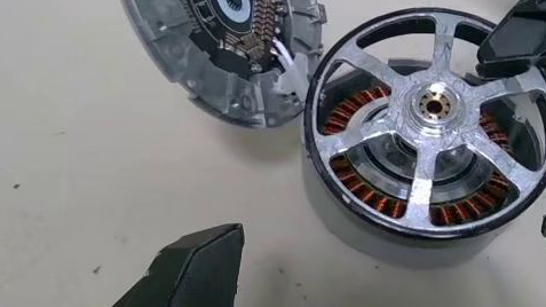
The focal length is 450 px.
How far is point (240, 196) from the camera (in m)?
0.17
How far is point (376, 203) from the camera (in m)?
0.14
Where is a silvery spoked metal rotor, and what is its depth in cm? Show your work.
Position in the image: (432, 112)
Edge pixels: (338, 42), (522, 211)
Size in pixels = √((522 − 338)² + (211 − 42)²) = 250 px
Physical size ≈ 8.2 cm
Distance = focal length × physical size / size in pixels = 450 × 8.2 / 250 = 14.8 cm
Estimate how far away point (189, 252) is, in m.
0.08
